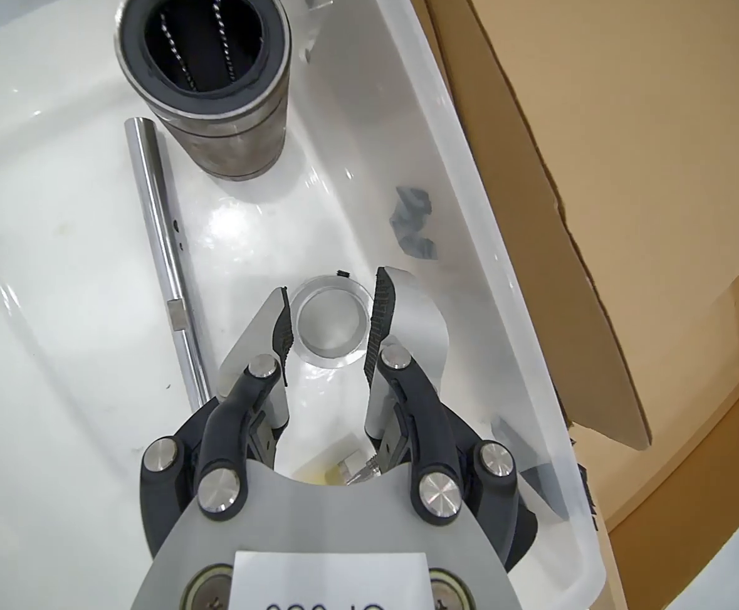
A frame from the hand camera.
Operator: How far does the white tray @ (460, 215) lie from the point of view of this shot in m?
Robot: About 0.087 m
Operator: Can you tell how far the upright black linear bearing @ (210, 78) is from the camera in m?
Robot: About 0.104 m
Operator: Tell me how far it is between the point at (74, 431) and the steel rod @ (162, 241). Answer in m.
Robot: About 0.110 m
Operator: Determine whether the steel rod @ (162, 241) is located at a distance greater than 0.06 m from the camera. True or false?
Robot: True
